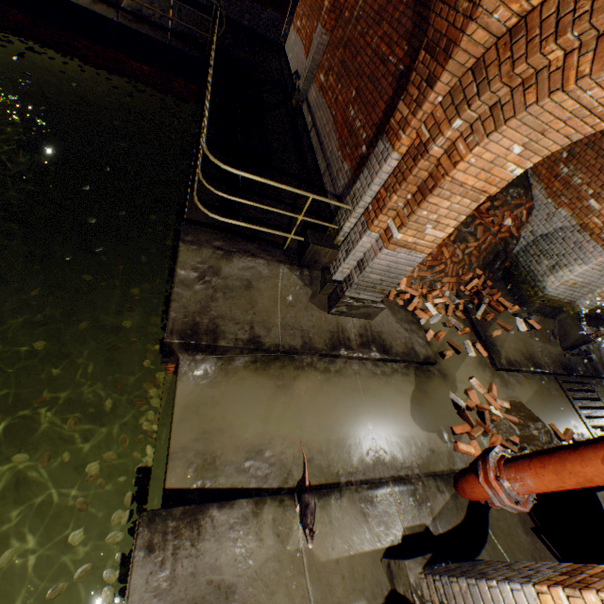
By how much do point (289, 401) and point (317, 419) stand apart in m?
0.43

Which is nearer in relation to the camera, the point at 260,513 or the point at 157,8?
the point at 260,513

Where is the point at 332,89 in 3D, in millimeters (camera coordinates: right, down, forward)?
(610, -4234, 6008)

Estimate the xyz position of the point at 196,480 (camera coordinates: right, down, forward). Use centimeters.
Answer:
(-110, 187, 316)

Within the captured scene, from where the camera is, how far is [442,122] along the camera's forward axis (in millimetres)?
3035

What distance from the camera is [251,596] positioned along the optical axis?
250cm

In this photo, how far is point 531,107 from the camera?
7.87 feet

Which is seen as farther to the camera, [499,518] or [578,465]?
[499,518]

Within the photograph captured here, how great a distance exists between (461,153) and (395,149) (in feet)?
2.60

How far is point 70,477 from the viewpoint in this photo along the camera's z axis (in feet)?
20.1

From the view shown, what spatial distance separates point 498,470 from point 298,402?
2.33m

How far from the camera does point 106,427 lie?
668 cm

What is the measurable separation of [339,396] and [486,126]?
3.45m

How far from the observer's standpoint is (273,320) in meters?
4.30

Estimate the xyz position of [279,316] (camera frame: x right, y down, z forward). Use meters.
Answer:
(-0.32, 0.21, 4.38)

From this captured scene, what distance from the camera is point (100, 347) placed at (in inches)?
306

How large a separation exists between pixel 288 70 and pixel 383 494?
10783mm

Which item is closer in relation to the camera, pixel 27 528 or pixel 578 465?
pixel 578 465

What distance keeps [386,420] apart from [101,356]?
23.4ft

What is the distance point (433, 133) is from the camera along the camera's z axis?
3121 millimetres

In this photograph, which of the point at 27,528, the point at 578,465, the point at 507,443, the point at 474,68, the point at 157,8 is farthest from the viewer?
the point at 157,8

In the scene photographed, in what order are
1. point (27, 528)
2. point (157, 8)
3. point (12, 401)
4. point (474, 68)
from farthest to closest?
1. point (157, 8)
2. point (12, 401)
3. point (27, 528)
4. point (474, 68)

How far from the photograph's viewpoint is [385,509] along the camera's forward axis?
3424 millimetres
